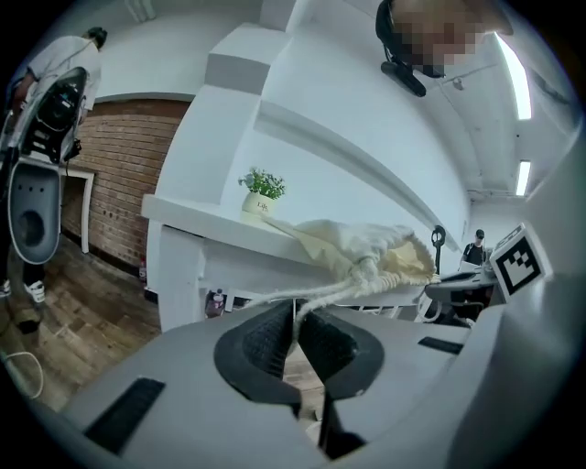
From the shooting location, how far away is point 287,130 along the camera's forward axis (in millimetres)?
918

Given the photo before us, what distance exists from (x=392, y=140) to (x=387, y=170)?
33.4 cm

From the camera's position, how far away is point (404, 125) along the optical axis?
1063 mm

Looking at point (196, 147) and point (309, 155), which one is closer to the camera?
point (196, 147)

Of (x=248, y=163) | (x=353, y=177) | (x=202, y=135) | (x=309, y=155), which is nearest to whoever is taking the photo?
(x=202, y=135)

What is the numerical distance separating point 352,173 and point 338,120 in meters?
0.468

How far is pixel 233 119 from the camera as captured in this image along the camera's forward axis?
0.640m

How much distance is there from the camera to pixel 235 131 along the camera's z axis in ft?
2.159

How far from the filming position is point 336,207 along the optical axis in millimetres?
1130

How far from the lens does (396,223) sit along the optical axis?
140.3 cm

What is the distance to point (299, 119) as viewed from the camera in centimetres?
83.0

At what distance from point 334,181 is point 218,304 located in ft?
4.075

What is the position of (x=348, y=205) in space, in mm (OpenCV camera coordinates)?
(498, -236, 1164)

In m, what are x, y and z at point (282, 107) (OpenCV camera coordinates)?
(-0.064, -0.839, 0.745)

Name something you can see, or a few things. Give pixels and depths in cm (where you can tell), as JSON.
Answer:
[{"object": "bag", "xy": [366, 247]}, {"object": "small potted plant", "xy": [261, 189], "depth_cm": 49.6}]

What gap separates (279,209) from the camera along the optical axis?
3.269 ft

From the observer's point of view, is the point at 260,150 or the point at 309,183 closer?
the point at 260,150

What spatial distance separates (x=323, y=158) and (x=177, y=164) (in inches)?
40.35
